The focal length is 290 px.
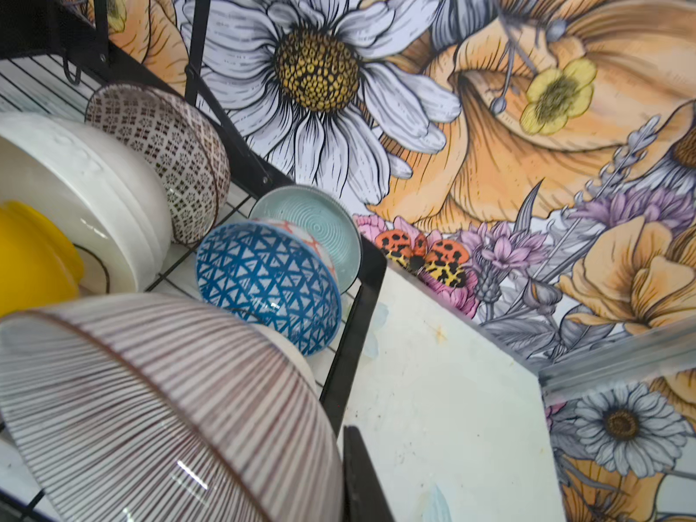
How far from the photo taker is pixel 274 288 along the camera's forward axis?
26.5 centimetres

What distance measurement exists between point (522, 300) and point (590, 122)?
0.237m

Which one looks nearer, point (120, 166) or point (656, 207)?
point (120, 166)

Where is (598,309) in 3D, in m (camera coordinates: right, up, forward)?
(0.352, -0.065, 0.435)

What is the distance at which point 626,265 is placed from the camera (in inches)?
15.35

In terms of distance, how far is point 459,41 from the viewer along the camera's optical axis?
30.6 centimetres

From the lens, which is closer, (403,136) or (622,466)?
(403,136)

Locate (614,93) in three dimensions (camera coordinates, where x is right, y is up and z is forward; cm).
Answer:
(24.9, 14.6, 30.1)

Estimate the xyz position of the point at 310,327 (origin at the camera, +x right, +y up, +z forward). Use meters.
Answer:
(-0.033, -0.054, 0.247)

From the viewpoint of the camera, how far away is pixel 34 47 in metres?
0.277

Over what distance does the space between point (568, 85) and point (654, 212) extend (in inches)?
6.71

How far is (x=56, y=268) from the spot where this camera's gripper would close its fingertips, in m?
0.155

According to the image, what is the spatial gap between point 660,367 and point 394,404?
0.393 meters

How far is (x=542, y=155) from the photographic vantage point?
1.127 feet

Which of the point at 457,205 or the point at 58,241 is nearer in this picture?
the point at 58,241

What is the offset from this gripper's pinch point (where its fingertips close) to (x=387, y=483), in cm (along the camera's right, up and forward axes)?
(4.2, -13.2, 16.4)

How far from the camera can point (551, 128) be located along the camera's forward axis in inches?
12.92

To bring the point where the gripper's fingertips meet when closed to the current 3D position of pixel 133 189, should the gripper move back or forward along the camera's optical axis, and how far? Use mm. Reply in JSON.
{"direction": "forward", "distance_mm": 69}

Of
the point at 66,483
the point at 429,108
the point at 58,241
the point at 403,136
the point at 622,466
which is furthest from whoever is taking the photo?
the point at 622,466

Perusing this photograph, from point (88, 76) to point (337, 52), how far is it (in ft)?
0.879

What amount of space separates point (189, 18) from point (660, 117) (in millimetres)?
507

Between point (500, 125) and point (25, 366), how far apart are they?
1.316ft

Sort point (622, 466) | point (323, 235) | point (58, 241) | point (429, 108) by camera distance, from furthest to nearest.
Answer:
point (622, 466)
point (429, 108)
point (323, 235)
point (58, 241)

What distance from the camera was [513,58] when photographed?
0.304 metres

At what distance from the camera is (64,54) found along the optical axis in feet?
0.956

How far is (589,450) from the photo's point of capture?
0.434 metres

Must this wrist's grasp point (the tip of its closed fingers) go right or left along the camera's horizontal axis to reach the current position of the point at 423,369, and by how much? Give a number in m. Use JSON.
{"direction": "right", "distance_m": 0.098}
